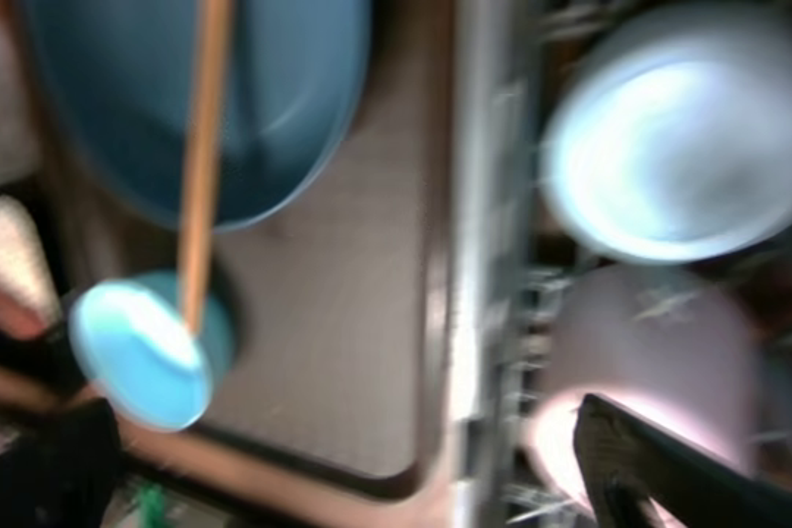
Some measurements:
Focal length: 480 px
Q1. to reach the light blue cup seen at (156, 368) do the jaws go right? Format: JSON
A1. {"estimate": false}

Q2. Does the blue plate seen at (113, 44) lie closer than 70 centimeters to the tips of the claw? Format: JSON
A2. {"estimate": true}

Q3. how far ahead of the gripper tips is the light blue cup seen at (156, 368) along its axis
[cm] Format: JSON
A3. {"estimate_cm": 24.6}

